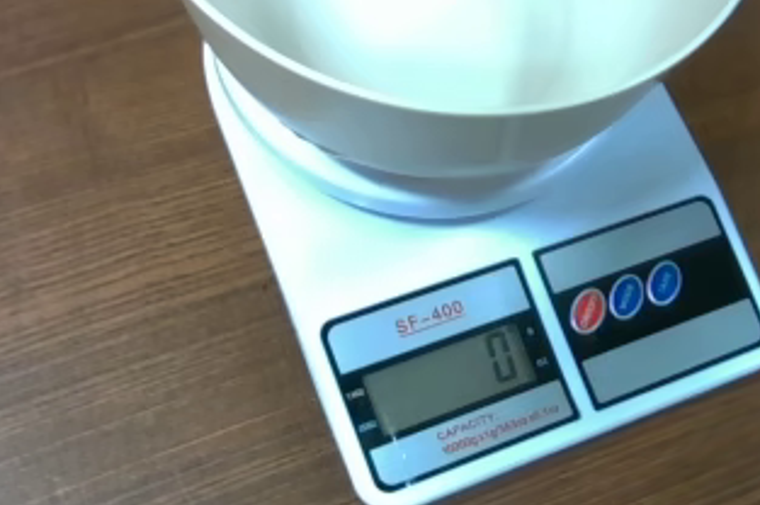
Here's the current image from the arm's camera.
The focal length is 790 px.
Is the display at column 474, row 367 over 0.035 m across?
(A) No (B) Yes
A
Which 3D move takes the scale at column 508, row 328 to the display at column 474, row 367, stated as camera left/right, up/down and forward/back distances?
0.011 m to the left; 0.012 m down; 0.004 m back.
